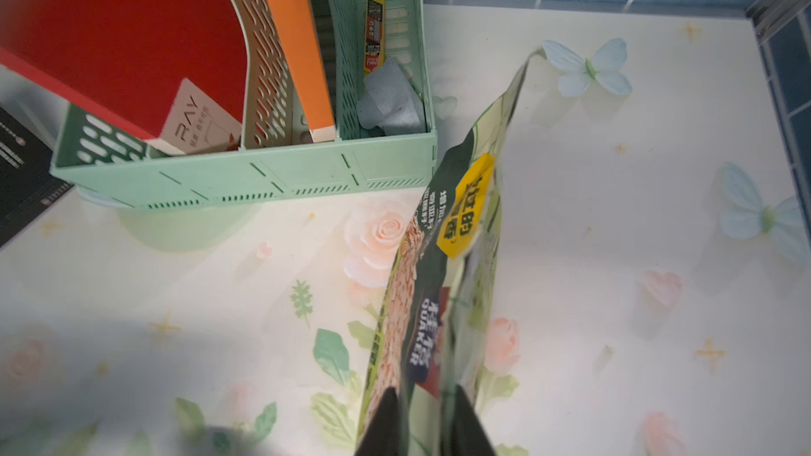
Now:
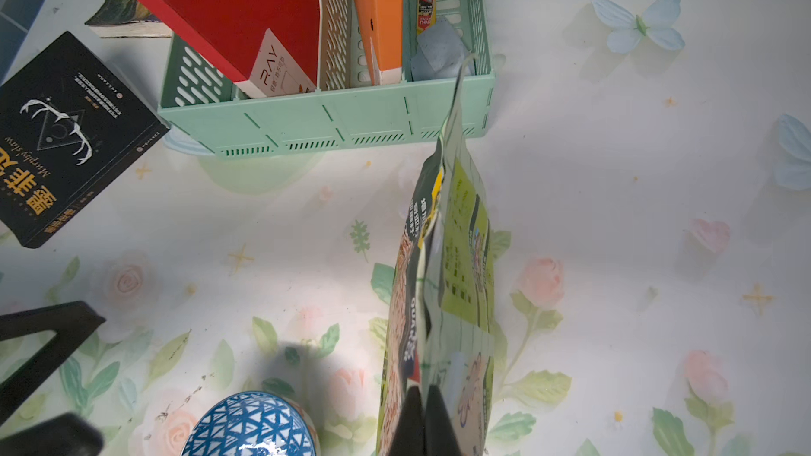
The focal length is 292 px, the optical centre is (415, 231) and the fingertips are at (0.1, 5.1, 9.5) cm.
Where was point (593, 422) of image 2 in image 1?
out of view
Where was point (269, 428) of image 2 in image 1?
out of view
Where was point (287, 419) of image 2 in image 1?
out of view
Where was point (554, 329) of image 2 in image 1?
[510, 396]
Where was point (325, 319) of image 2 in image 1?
[260, 397]
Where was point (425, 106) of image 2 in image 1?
[367, 161]
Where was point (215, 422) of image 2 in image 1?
out of view
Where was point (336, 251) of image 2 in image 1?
[274, 316]
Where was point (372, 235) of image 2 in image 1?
[315, 297]
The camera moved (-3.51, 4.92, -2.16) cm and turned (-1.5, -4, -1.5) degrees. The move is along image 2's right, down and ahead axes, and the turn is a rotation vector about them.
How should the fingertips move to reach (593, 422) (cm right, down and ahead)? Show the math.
Match in image 1: out of view, so can't triangulate
Depth by eye ≈ 27.0 cm
Right of the camera ≈ 16.4 cm
Down from the camera ≈ 16.5 cm
From the fingertips = (right, down, depth) - fingertips = (16.4, 16.5, 27.0) - (0.1, 5.1, 9.5) = (16.3, 11.4, 17.5) cm
Between the fingers? no
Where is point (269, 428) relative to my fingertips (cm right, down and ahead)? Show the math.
Match in image 1: out of view, so can't triangulate
Depth by eye ≈ 28.2 cm
Right of the camera ≈ -14.3 cm
Down from the camera ≈ 17.8 cm
From the fingertips = (right, down, depth) - fingertips = (-14.3, 17.8, 28.2) - (0.1, 5.1, 9.5) = (-14.4, 12.7, 18.7) cm
Between the fingers? no
